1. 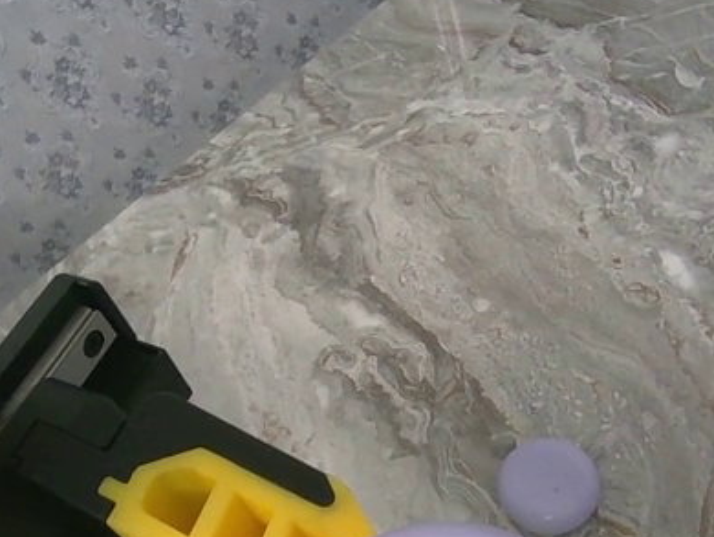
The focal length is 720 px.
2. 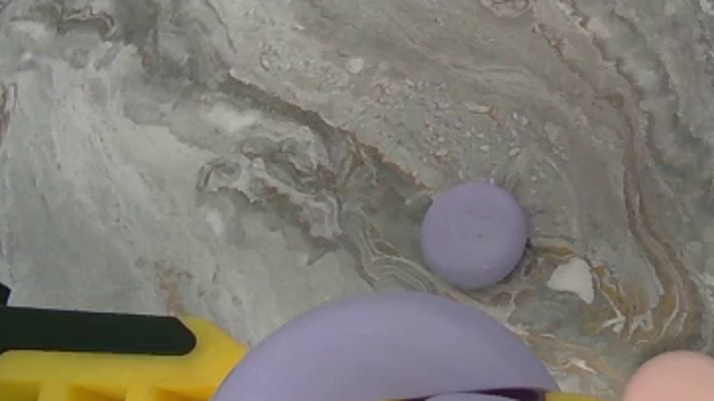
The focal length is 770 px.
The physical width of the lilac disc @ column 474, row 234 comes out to 49 mm.
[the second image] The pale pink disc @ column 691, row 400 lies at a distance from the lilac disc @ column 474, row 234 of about 113 mm.
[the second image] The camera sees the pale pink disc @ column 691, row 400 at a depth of 285 mm.
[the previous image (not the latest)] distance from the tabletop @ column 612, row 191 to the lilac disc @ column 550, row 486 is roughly 223 mm
